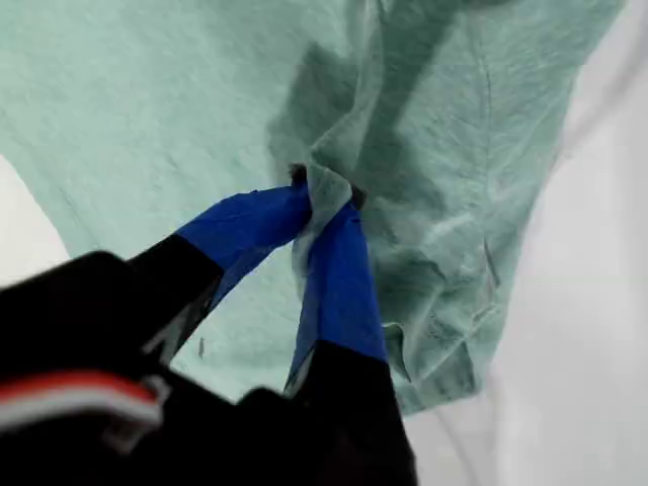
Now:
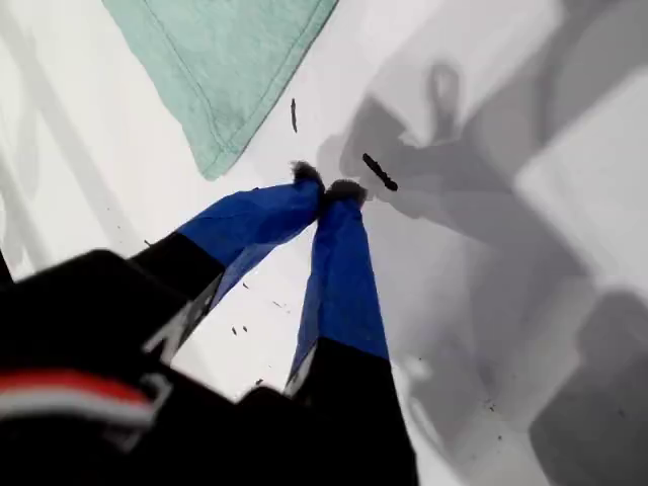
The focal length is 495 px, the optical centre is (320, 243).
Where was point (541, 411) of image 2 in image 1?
out of view
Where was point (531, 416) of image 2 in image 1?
out of view
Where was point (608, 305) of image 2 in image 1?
out of view
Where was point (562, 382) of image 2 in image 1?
out of view
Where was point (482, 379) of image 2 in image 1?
out of view
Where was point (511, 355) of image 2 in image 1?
out of view
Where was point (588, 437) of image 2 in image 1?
out of view
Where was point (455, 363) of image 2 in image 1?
out of view
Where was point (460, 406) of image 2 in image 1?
out of view
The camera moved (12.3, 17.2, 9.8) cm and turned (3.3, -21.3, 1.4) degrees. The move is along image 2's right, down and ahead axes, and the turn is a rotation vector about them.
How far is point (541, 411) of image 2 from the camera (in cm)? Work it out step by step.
Same point in image 1: out of view, so can't triangulate
Depth ≈ 15.5 cm
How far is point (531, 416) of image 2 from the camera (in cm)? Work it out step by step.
Same point in image 1: out of view, so can't triangulate
Depth ≈ 15.8 cm
